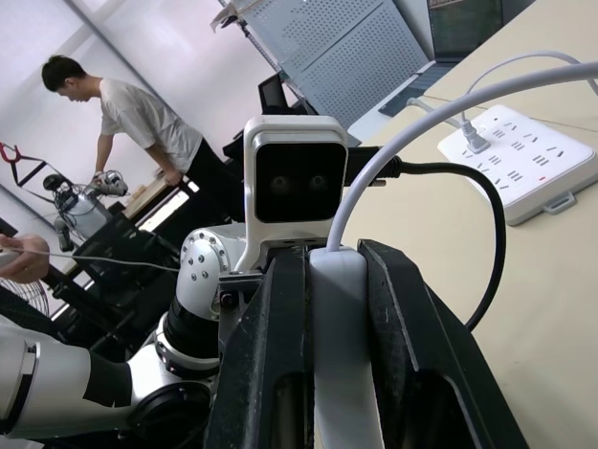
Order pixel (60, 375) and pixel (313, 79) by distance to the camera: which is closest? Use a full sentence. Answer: The nearer to the camera, of pixel (60, 375) and pixel (313, 79), is pixel (60, 375).
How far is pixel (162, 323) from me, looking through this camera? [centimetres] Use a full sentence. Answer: In camera coordinates, pixel (162, 323) has a depth of 30.8 centimetres.
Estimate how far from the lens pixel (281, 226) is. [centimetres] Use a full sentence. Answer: By my estimate, pixel (281, 226) is 17.9 centimetres from the camera.
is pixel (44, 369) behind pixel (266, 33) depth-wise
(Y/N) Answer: N
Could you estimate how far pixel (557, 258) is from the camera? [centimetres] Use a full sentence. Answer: Pixel (557, 258) lies at roughly 29.1 centimetres from the camera.
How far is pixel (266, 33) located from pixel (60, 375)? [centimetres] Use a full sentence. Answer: Measured point to point, pixel (266, 33) and pixel (60, 375) are 123.1 centimetres apart.
